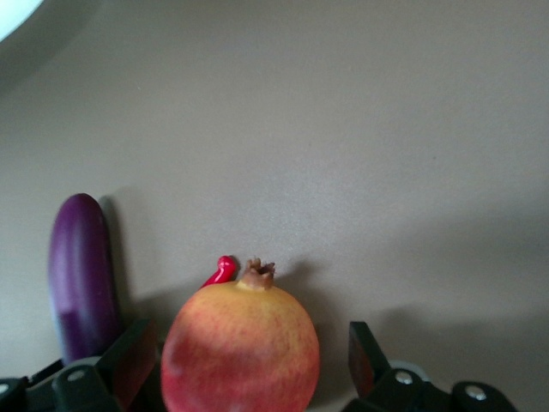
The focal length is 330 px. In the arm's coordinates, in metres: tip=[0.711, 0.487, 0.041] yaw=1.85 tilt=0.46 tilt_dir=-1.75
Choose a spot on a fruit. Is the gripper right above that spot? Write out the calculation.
Fruit: pixel (241, 351)
Going straight down, the gripper lands at: (254, 328)
Gap right in the image ≈ 0.007 m, ignoring height (the point only appears left of the landing spot because of the viewpoint)
Gap up in the image ≈ -0.002 m
Image right, in the arm's axes = (cos(yaw), sin(yaw)) = (cos(1.85), sin(1.85)) = (-0.276, 0.961)
Image up, in the arm's axes = (-sin(yaw), cos(yaw)) = (-0.961, -0.276)
Move = gap right * image right + gap up * image up = 0.007 * (-0.276, 0.961) + (-0.002) * (-0.961, -0.276) = (0.000, 0.007) m
Target = tip + move = (0.711, 0.487) + (0.000, 0.007) = (0.711, 0.494) m
Distance to move = sqrt(0.000^2 + 0.007^2) = 0.007 m
Lined up (within 0.02 m)? 0.007 < 0.02, so yes
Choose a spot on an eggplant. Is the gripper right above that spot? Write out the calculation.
Eggplant: pixel (81, 281)
Going straight down, the gripper lands at: (254, 328)
Gap right in the image ≈ -0.135 m
Gap up in the image ≈ 0.016 m
Image right, in the arm's axes = (cos(yaw), sin(yaw)) = (cos(1.85), sin(1.85)) = (-0.276, 0.961)
Image up, in the arm's axes = (-sin(yaw), cos(yaw)) = (-0.961, -0.276)
Move = gap right * image right + gap up * image up = -0.135 * (-0.276, 0.961) + 0.016 * (-0.961, -0.276) = (0.022, -0.134) m
Target = tip + move = (0.711, 0.487) + (0.022, -0.134) = (0.733, 0.353) m
Distance to move = sqrt(0.022^2 + (-0.134)^2) = 0.136 m
Lined up (within 0.02 m)? 0.136 >= 0.02, so no
